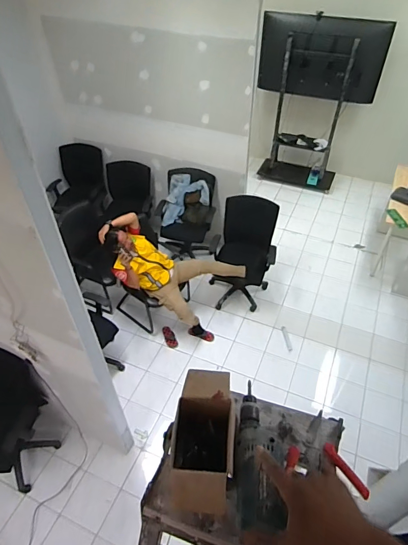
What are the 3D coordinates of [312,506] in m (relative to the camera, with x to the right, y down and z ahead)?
(0.126, 0.273, 0.445)

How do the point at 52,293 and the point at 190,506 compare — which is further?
the point at 52,293

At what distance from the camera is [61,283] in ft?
5.36

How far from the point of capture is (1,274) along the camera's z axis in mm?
1754

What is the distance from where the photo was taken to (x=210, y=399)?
629 millimetres

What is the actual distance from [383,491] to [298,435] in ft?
5.69

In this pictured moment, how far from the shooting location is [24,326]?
82.57 inches

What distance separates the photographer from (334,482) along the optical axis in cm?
47.5

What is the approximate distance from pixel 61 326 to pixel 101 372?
0.36m

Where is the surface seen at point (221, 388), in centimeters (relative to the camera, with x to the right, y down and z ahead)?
(2.9, 19.6, 64.3)

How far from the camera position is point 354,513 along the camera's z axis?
1.406 feet

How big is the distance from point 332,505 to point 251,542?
0.596 feet

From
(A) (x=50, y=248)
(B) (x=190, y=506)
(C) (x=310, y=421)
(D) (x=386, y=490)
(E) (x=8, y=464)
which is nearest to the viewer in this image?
(B) (x=190, y=506)

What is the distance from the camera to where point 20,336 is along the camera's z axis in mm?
2141

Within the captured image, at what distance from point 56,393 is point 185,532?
2.33m

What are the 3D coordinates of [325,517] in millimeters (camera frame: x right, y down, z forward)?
(139, 278, 433)

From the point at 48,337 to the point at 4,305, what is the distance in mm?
392

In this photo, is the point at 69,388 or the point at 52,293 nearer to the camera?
the point at 52,293

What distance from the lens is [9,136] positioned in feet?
3.87

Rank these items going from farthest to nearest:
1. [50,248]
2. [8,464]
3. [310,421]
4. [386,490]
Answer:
1. [8,464]
2. [386,490]
3. [50,248]
4. [310,421]

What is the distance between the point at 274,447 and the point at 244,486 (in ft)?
0.24

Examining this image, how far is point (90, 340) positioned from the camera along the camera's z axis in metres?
1.99

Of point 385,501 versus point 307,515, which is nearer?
point 307,515
